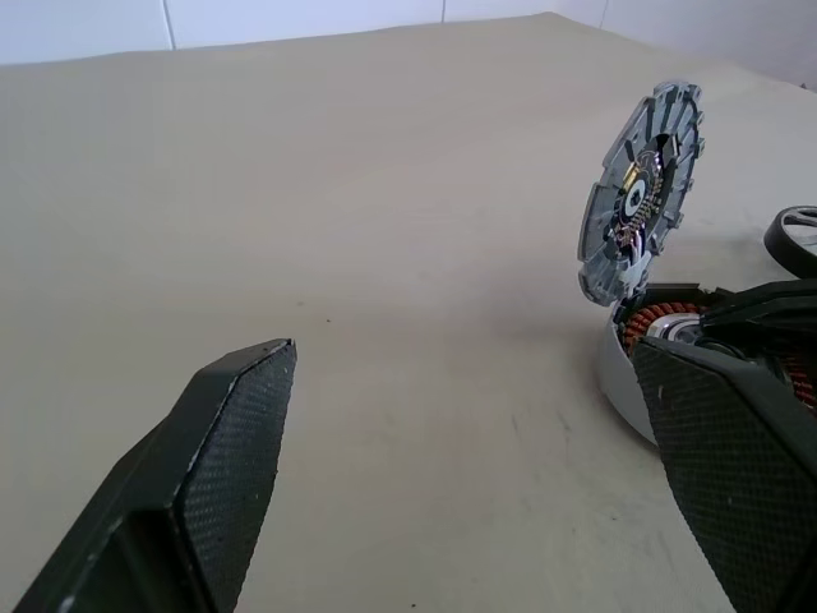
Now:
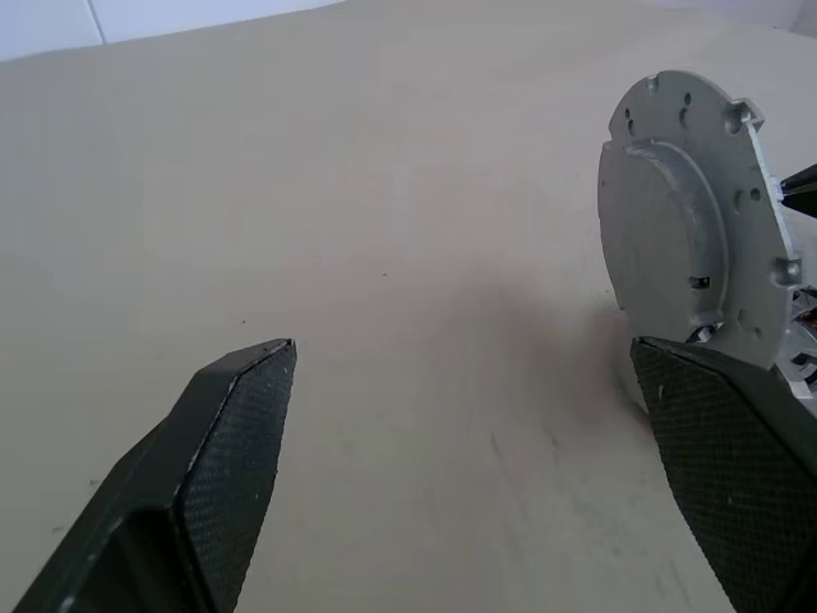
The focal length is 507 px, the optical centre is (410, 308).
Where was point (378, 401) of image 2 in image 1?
[414, 380]
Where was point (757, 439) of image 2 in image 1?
on the gripper
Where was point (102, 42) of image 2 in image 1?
[172, 47]
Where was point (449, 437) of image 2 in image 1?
[475, 415]
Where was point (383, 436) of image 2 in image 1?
[417, 409]
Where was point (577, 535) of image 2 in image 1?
[580, 504]
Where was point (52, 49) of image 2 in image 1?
[127, 51]
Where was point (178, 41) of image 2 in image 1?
[239, 52]
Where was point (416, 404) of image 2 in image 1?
[447, 386]
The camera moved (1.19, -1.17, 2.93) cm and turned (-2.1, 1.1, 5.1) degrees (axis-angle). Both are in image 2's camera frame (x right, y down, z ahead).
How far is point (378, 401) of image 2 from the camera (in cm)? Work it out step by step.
Match in image 1: (414, 380)
Lens distortion: small
Corrected for the turn = (414, 380) rotated by (2.1, -1.1, -5.1) degrees = (410, 361)
Shift in y = 361 − 401 = -40 px
Pixels from centre = 361 − 308 = 53 px
Depth = (focal length × move down − pixels from centre × move ahead) ÷ shift = (507 × (-1.17) − 53 × 2.93) ÷ (-40) = (-593.19 − 155.29) ÷ (-40) = -748.48 ÷ (-40) = 18.7 cm
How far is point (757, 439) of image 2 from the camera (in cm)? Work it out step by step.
Match in image 1: it moves with the camera, so can't triangulate
Depth ≈ 6.6 cm
